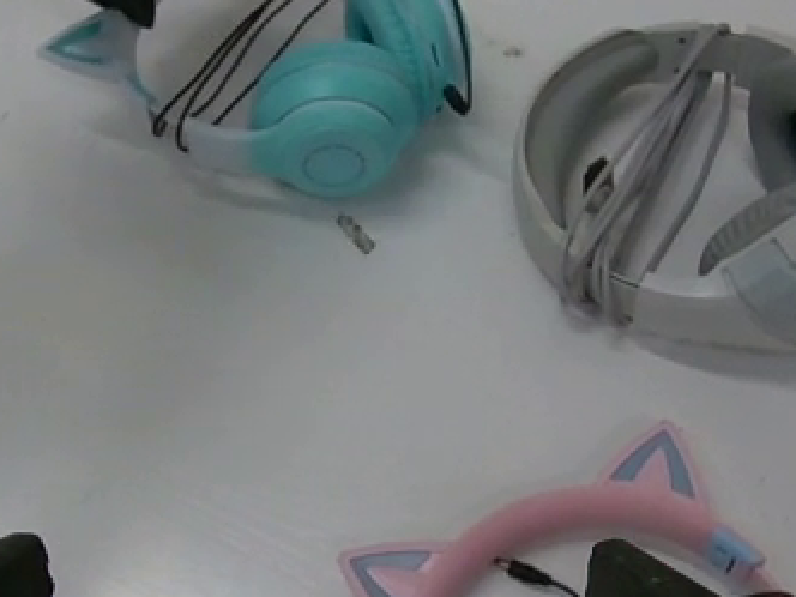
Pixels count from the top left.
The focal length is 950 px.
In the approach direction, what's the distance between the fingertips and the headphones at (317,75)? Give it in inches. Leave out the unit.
14.7

